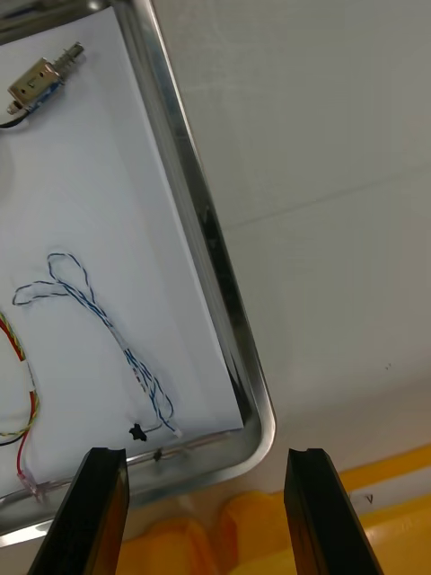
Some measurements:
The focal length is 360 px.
What distance separates the spot at [250, 80] from the camera? Tell me briefly.
233 mm.
What depth would a depth sensor at the camera report for the spot at [287, 409]? Answer in a sentence.
The spot at [287, 409] sits about 277 mm away.
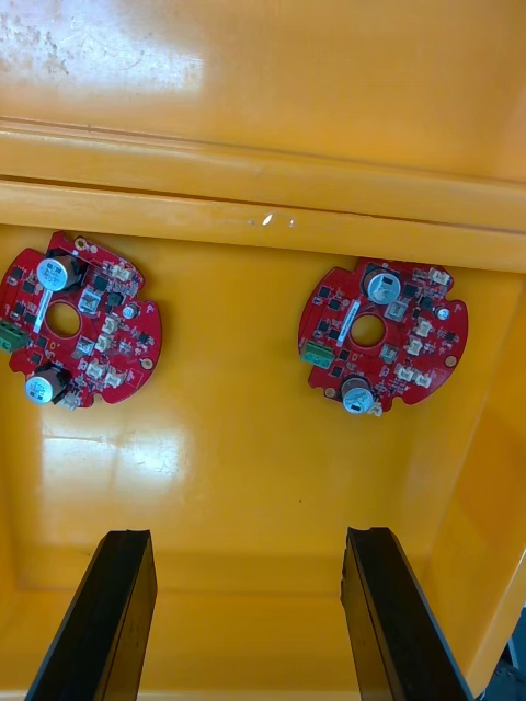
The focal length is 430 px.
What distance separates the spot at [224, 372] from the camera? Tell me briefly.
252 mm.
What depth would a depth sensor at the camera report for the spot at [296, 129]? Answer in a sentence.
The spot at [296, 129] sits about 206 mm away.
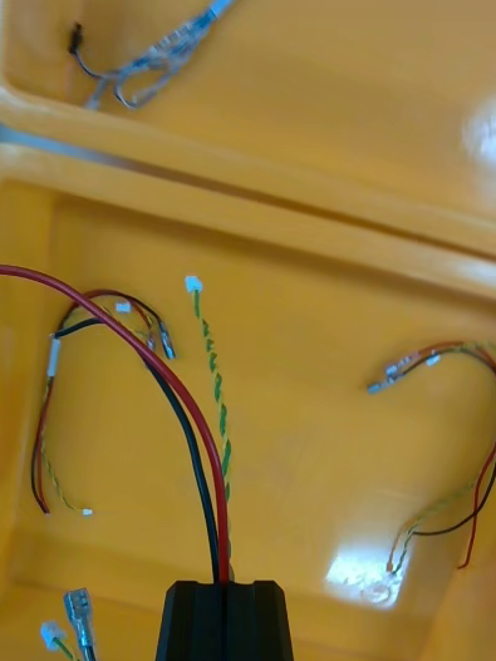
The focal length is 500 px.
What distance separates the spot at [299, 610] from the camera? Tell me briefly.
339 mm.
What depth would a depth sensor at the camera report for the spot at [452, 472]? Answer in a sentence.
The spot at [452, 472] sits about 315 mm away.
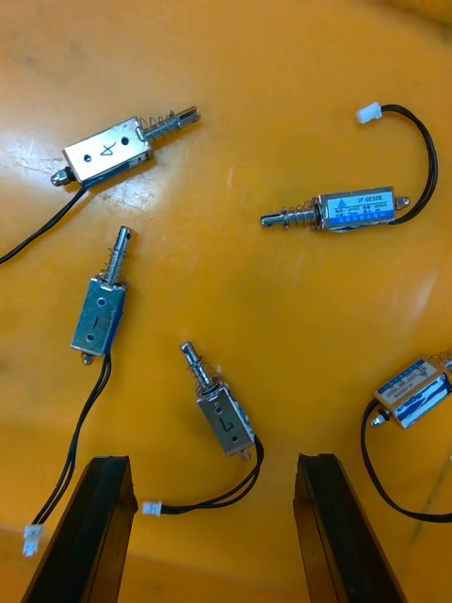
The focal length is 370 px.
What distance separates the spot at [169, 125] from the camera? Tell me briefly.
142 mm.
What depth would a depth sensor at the camera report for the spot at [155, 493]? Answer in a sentence.
The spot at [155, 493] sits about 174 mm away.
